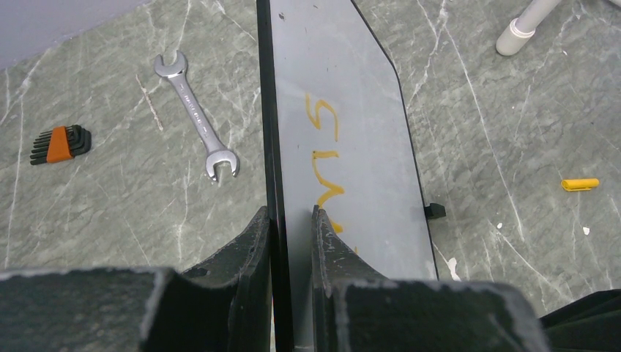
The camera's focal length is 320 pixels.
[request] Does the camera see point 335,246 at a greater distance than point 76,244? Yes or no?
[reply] No.
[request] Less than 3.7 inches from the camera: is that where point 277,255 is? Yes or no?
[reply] No.
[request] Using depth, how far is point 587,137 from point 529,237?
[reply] 6.7 inches.
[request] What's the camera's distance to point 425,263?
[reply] 12.7 inches.
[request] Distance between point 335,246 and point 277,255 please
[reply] 1.2 inches.
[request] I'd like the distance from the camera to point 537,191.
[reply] 15.9 inches.
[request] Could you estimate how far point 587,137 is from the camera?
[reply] 16.7 inches.
